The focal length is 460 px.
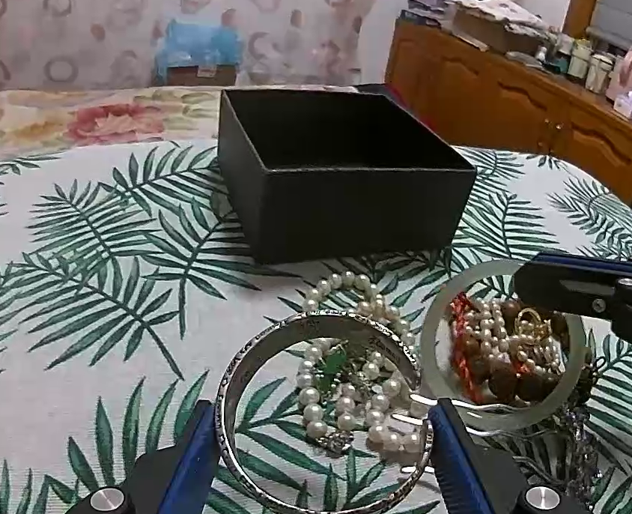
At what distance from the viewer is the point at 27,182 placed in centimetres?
28.0

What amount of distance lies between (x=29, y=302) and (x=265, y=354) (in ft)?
0.466

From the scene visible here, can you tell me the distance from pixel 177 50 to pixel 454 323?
197.8cm

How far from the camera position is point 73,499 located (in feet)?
0.421

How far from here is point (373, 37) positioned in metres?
2.164

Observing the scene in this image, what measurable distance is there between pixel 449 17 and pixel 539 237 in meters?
1.905

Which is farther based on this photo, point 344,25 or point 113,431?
point 344,25

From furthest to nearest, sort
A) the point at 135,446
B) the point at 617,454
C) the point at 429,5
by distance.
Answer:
the point at 429,5 → the point at 617,454 → the point at 135,446

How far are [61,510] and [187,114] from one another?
1.165 m

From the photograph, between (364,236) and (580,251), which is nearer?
(364,236)

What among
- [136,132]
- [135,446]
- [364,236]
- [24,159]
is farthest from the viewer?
[136,132]

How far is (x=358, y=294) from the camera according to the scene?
0.239 m

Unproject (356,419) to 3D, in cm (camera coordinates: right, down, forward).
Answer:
(1.4, 5.9, 16.0)

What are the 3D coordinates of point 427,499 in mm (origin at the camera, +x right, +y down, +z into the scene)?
(42, 89, 151)

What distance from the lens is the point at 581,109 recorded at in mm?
1278

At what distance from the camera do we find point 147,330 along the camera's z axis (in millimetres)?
198

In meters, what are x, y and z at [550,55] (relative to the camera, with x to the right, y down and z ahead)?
(0.969, -0.865, 1.621)

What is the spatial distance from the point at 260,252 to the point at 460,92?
6.019ft

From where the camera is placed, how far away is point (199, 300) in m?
0.218

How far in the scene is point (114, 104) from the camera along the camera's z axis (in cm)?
116.9

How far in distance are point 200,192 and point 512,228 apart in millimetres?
227

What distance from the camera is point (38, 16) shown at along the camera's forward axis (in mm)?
1514

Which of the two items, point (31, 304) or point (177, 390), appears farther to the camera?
point (31, 304)
